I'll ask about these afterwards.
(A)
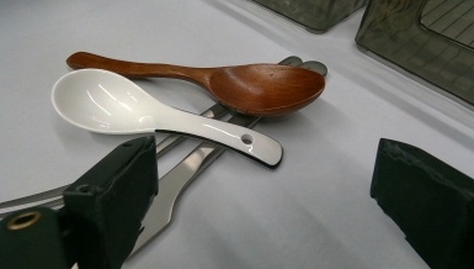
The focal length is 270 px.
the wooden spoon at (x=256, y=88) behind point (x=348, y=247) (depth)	0.033 meters
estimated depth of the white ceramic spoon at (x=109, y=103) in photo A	0.158 meters
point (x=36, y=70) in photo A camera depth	0.201 meters
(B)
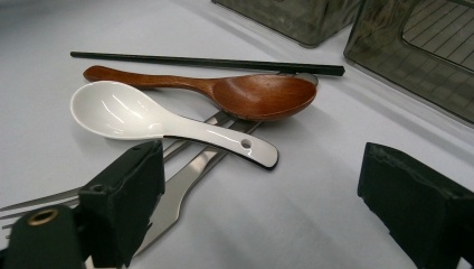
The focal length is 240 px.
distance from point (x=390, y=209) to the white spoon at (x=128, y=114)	0.149 meters
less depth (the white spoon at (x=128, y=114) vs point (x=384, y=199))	Point (x=384, y=199)
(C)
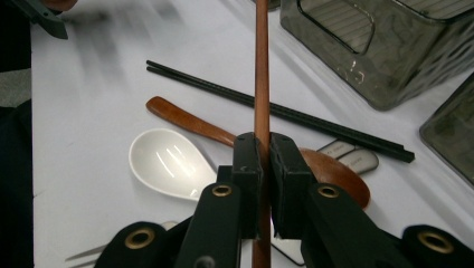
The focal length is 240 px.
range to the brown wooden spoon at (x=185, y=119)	0.195 meters
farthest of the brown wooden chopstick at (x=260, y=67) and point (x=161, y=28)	Point (x=161, y=28)
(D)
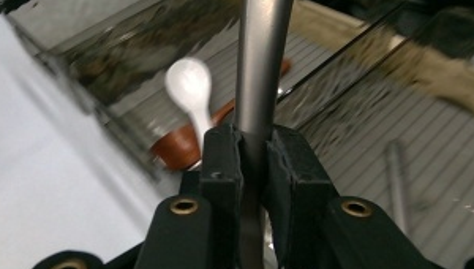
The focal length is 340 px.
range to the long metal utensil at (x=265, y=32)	0.083 meters
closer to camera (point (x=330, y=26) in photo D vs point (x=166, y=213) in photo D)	Point (x=166, y=213) in photo D
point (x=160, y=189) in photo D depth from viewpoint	0.259 meters
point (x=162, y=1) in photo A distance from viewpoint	0.256 meters
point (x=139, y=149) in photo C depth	0.169 meters
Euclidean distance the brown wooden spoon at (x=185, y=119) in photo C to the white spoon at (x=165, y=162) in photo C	0.041 meters
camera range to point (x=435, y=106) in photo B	0.165 meters
